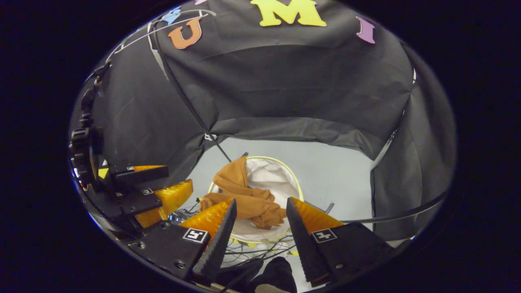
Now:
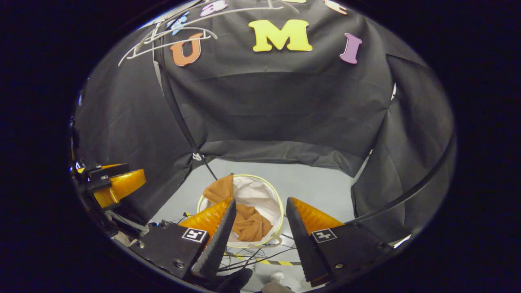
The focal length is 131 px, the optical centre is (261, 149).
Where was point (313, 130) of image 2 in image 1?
[333, 107]
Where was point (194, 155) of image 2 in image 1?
[206, 136]
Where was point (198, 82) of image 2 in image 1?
[203, 60]
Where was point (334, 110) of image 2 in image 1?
[355, 86]
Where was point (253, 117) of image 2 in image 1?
[267, 93]
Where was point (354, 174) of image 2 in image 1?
[374, 156]
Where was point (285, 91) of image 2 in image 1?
[301, 64]
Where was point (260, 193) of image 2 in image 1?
[276, 176]
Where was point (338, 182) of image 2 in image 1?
[358, 164]
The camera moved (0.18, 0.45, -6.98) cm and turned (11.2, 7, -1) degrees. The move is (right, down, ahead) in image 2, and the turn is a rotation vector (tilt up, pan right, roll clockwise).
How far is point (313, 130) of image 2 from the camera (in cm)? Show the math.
In image 1: (333, 107)
Lens distortion: too large to triangulate
Depth by eye ~ 94.5 cm
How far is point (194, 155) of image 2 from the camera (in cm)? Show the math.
In image 1: (206, 136)
Lens distortion: too large to triangulate
Depth by eye ~ 113.3 cm
